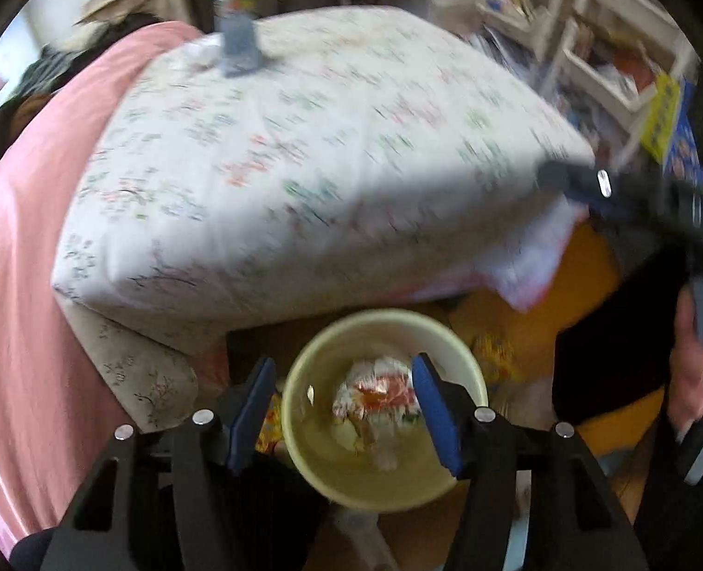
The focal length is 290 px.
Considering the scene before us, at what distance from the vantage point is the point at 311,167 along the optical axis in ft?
0.485

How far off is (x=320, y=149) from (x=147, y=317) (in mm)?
159

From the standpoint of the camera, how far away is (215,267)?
143 millimetres

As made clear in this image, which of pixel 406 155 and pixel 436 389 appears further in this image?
pixel 406 155

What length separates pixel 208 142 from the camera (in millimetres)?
164

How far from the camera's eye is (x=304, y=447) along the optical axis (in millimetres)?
263

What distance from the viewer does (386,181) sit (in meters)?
0.146

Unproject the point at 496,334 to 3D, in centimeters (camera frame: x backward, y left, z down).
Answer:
(-50.9, -28.8, 9.5)

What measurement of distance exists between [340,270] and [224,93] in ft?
0.649

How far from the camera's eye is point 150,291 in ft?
0.452

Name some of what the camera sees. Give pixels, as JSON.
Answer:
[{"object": "pale yellow bin", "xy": [384, 411]}]

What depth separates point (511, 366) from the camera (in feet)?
1.570

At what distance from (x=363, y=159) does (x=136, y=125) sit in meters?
0.241

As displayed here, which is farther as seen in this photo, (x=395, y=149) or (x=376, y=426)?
(x=376, y=426)

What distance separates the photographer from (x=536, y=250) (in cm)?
27.4

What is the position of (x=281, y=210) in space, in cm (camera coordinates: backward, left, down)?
(-13.9, 3.5, -3.8)

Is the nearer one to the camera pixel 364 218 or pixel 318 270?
pixel 364 218

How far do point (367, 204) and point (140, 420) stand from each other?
25.3cm
